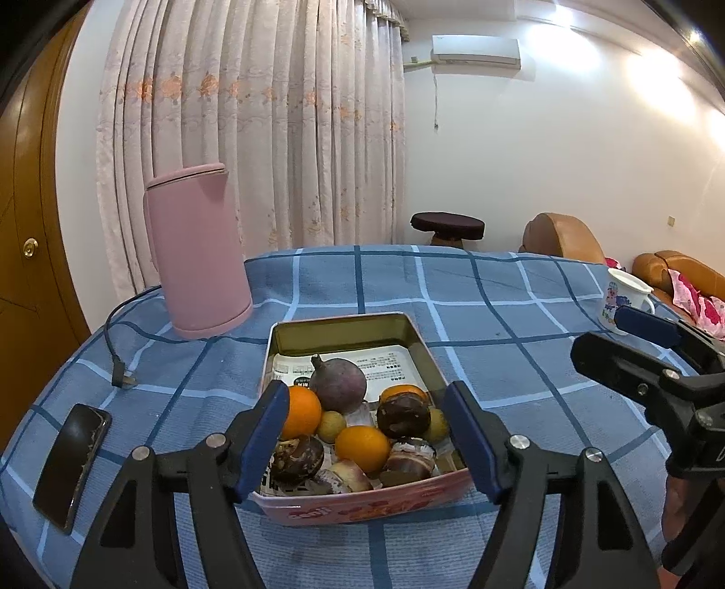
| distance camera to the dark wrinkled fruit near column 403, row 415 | 19 centimetres |
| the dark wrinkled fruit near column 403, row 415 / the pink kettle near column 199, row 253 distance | 30 centimetres |
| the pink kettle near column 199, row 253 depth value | 30 centimetres |
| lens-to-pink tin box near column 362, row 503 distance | 13 centimetres |
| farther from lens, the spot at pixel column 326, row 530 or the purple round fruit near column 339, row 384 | the purple round fruit near column 339, row 384 |
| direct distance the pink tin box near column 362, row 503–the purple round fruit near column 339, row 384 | 10 centimetres |
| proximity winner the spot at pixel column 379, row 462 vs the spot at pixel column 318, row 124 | the spot at pixel column 379, row 462 |
